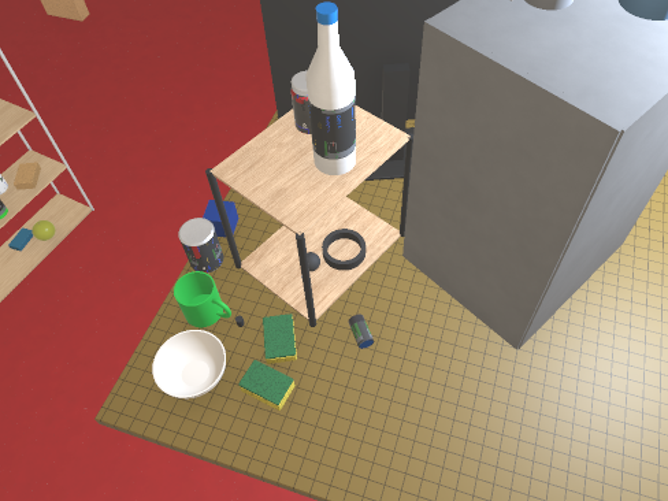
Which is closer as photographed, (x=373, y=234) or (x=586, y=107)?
(x=586, y=107)

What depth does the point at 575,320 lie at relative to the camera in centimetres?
118.9

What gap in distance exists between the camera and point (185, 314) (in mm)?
1187

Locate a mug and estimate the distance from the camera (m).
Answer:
(196, 293), 1.249 m

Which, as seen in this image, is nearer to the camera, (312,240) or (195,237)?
(195,237)

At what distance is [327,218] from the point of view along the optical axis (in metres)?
1.363

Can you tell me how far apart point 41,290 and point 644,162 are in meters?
2.071

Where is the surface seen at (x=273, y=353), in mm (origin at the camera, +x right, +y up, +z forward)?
(-118, -200, 1146)

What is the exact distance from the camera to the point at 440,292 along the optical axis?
1242 mm

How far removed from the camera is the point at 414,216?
116.2cm

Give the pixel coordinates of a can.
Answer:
(201,245)

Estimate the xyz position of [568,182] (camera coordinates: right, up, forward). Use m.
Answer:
(0.321, 0.092, 0.792)

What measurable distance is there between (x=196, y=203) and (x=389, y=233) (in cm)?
131.2

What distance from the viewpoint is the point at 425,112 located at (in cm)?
94.3

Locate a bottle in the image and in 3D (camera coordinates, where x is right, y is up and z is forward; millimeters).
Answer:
[331, 99], at (-3, 232, 896)

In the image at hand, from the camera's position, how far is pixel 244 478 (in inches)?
70.57

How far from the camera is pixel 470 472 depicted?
1028 mm

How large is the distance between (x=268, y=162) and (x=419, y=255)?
1.266ft

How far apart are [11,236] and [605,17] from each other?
2298 millimetres
